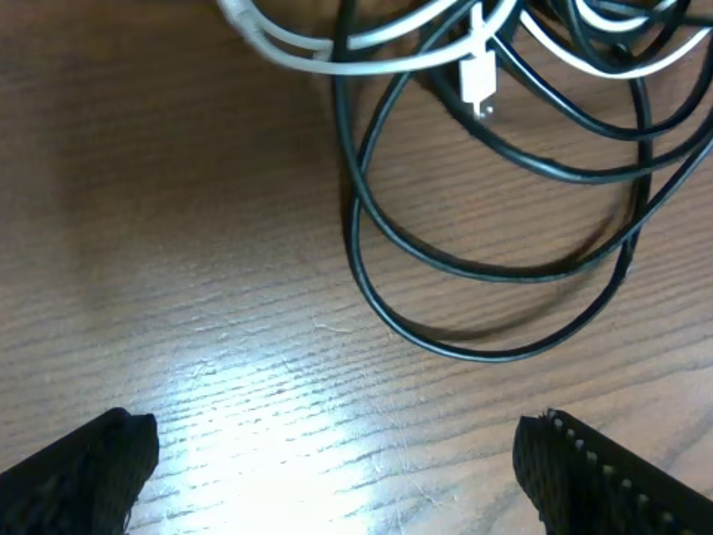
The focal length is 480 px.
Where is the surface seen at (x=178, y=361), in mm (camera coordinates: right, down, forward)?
(-60, 32, 160)

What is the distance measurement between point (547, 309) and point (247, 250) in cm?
12.4

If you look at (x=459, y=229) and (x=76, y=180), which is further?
(x=459, y=229)

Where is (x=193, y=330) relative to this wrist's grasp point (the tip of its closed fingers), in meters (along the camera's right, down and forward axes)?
(-0.051, -0.013, 0.066)

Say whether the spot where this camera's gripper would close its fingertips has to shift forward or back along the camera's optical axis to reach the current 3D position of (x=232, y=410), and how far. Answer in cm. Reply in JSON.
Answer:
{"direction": "forward", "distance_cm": 7.2}

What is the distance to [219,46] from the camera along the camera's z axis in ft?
0.505

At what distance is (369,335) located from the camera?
0.180 meters

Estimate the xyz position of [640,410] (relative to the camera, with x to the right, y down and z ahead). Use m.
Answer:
(0.129, 0.065, 0.222)

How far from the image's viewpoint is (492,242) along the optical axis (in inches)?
7.50

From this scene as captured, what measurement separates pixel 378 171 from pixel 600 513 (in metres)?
0.125

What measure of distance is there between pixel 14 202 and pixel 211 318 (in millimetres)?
69

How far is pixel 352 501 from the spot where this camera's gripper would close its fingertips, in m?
0.105

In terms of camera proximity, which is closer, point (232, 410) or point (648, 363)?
point (232, 410)

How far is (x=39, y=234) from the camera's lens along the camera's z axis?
5.68 inches

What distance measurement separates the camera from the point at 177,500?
0.541 feet

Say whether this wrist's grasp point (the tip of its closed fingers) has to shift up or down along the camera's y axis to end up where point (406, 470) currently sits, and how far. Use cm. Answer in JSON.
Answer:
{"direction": "down", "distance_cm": 4.6}

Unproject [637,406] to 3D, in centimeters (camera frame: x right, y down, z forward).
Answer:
(12.7, 6.3, 22.1)

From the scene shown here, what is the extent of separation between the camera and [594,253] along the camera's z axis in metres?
0.202

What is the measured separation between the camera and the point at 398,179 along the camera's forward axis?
177 millimetres

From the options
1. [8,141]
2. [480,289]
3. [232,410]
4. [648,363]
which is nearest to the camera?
[8,141]

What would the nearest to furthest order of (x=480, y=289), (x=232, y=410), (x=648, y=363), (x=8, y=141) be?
(x=8, y=141)
(x=232, y=410)
(x=480, y=289)
(x=648, y=363)

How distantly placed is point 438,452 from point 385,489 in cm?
2.6

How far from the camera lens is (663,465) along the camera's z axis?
229 mm

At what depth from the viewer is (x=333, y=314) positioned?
0.175 m

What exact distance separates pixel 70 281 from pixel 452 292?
0.437 feet

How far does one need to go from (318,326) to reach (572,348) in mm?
111

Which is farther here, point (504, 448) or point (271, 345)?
point (504, 448)
